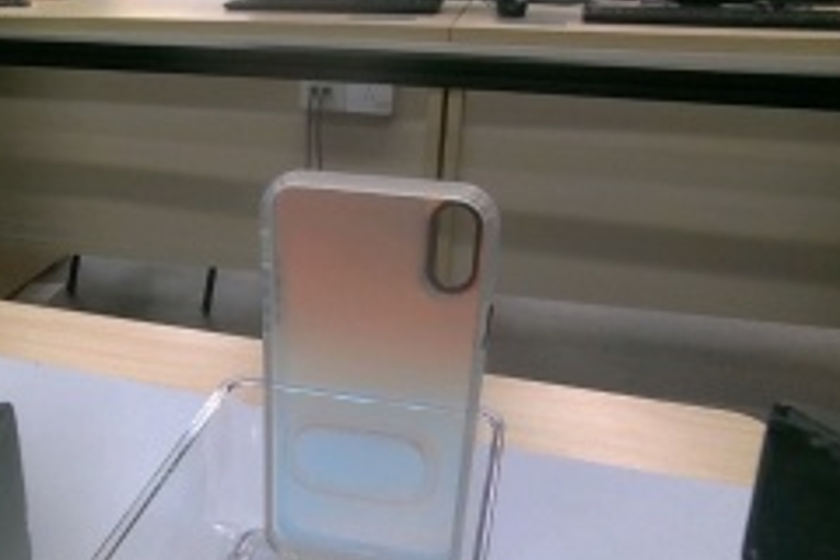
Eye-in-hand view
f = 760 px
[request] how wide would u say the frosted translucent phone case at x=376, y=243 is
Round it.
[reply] Around 7 centimeters
